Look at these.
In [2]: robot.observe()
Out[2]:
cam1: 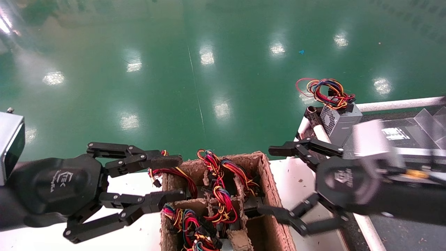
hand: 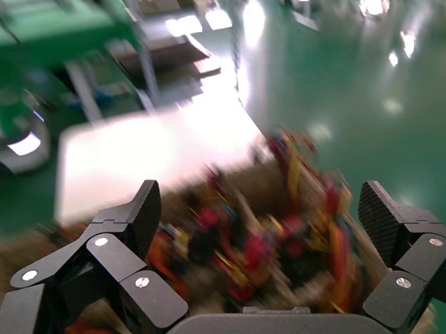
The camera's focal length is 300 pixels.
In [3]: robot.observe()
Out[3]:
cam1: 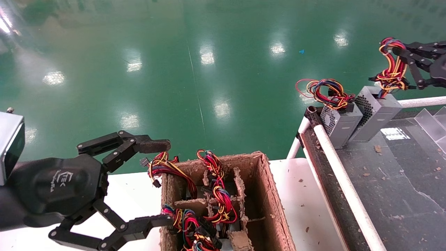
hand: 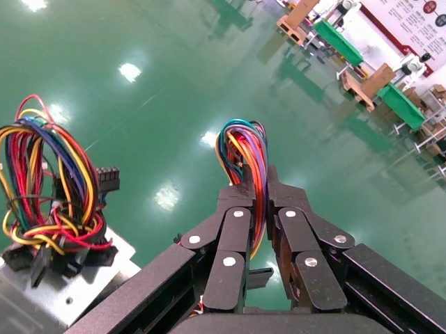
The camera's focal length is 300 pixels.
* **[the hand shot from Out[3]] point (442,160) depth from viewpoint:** 5.115 m
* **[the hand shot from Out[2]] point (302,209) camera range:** 0.396 m
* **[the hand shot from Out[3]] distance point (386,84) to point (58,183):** 4.671 m
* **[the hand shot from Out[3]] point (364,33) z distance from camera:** 4.860 m
